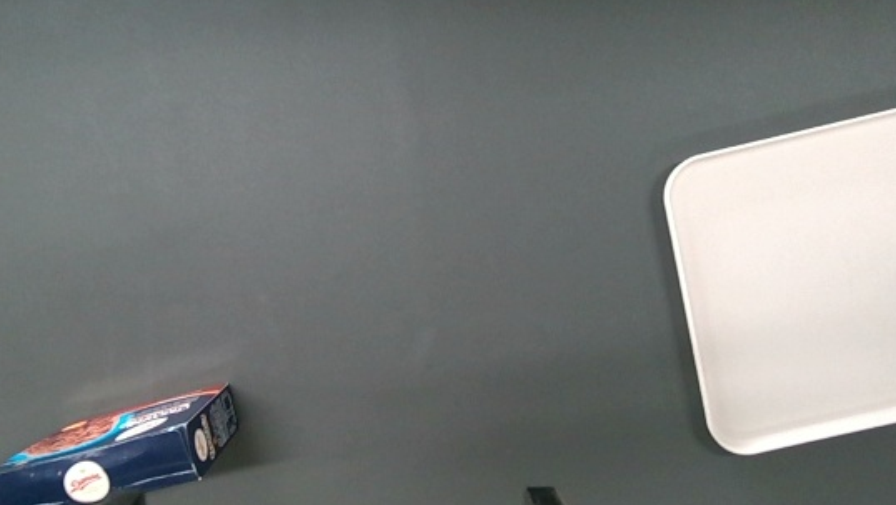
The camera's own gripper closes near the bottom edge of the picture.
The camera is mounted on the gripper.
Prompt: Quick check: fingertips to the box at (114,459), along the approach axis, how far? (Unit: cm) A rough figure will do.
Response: ~27 centimetres.

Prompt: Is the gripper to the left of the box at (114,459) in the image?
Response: No.

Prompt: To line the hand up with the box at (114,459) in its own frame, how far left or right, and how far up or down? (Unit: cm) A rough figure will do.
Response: Left 17 centimetres and down 11 centimetres.

